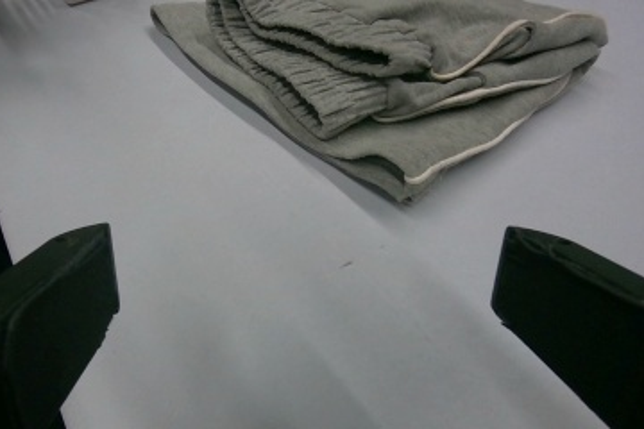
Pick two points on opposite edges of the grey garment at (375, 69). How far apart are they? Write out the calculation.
Physical span ≈ 18.4 cm
Edge pixels: (244, 69), (573, 69)
Span in the image = 573 - 244 = 329 px
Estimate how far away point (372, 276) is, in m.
0.162
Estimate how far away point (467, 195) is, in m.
0.188
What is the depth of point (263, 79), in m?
0.222
